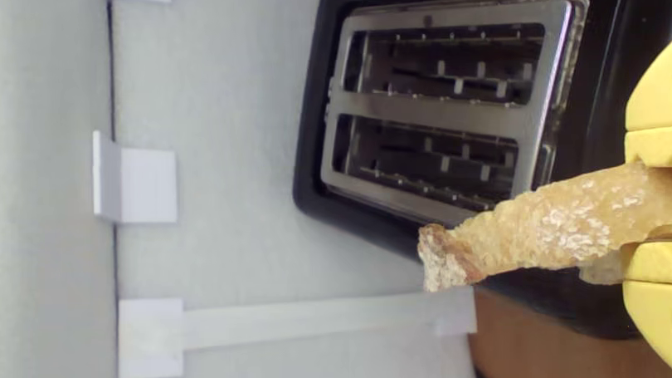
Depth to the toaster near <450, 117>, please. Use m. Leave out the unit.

0.473

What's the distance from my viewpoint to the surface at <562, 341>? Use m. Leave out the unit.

0.700

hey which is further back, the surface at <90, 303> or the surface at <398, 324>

surface at <398, 324>

